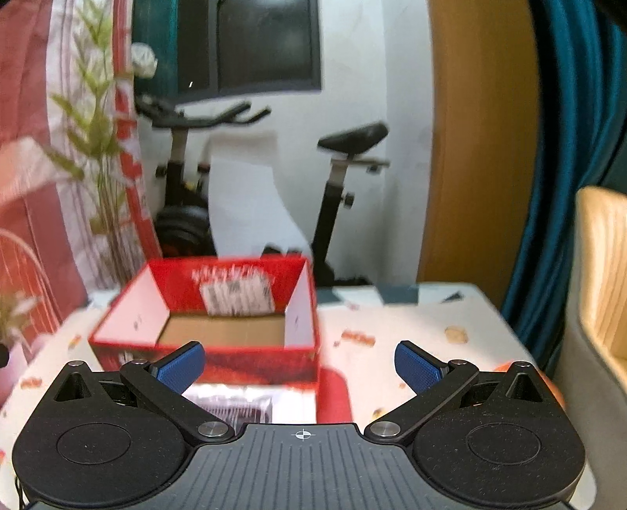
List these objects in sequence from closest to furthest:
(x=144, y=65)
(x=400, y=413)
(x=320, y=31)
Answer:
(x=400, y=413), (x=320, y=31), (x=144, y=65)

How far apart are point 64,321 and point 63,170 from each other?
1.202 feet

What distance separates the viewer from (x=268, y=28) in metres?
1.025

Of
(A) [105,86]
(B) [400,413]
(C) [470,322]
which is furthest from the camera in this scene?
(A) [105,86]

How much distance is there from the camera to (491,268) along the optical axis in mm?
739

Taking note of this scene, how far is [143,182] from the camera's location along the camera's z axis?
2.848ft

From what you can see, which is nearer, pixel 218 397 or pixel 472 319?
pixel 218 397

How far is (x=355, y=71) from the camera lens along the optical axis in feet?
3.270

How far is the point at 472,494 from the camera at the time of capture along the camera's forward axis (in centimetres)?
3.3

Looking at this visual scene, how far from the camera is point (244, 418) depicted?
0.311 meters

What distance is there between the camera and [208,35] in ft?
3.404

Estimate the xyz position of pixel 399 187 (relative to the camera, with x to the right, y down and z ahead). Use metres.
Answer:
(0.370, -0.325, 1.009)

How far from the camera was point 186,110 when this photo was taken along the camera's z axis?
110.5 cm

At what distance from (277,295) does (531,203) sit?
75.4 cm

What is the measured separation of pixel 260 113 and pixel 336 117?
0.322 meters

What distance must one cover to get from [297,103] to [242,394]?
1.151 meters

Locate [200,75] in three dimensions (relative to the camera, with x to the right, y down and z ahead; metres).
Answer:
(-0.490, -0.992, 1.154)

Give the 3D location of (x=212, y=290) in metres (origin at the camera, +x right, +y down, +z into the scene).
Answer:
(-0.162, 0.028, 0.530)

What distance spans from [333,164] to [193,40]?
1067 millimetres

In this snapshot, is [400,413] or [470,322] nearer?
[400,413]

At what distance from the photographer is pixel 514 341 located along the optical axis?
45.4cm

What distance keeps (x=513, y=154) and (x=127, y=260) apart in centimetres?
116.4

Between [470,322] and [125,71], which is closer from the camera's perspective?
[470,322]
